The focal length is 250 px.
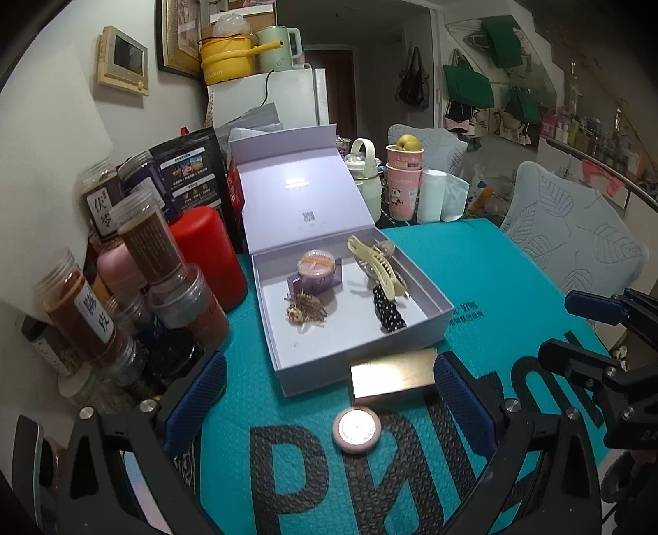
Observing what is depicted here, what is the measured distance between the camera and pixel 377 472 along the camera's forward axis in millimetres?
192

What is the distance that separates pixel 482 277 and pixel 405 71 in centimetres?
242.4

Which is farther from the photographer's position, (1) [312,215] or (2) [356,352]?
(1) [312,215]

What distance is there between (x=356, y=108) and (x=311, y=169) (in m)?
3.656

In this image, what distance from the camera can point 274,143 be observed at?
45.8cm

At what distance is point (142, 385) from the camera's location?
0.692ft

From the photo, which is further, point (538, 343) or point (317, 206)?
point (317, 206)

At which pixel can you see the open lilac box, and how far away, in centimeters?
[329, 371], 26.0 centimeters

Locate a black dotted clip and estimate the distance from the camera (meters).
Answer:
[389,315], 0.323 meters

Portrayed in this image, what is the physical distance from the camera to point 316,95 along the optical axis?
882mm

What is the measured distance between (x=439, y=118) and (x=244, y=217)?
6.418 ft

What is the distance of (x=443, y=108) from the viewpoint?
1.515 metres

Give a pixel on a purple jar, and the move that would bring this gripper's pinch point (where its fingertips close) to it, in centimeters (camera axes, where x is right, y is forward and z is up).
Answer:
[315,272], offset (-1.7, 21.2, 4.3)

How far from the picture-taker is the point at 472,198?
187.7 centimetres

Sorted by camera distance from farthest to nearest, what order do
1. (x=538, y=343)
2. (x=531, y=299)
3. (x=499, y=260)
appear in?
1. (x=499, y=260)
2. (x=531, y=299)
3. (x=538, y=343)

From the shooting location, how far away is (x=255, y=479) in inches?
7.39

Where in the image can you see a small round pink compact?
(357,427)

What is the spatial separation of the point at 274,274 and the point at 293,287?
9.3cm

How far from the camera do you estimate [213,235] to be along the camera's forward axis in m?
0.320

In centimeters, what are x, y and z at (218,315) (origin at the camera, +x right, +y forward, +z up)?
(-14.3, 30.7, -4.9)

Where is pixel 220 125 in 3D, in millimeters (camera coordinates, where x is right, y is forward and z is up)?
(-457, 857, 650)

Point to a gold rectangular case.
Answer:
[393,379]

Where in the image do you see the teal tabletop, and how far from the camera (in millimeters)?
[506, 264], 417 millimeters
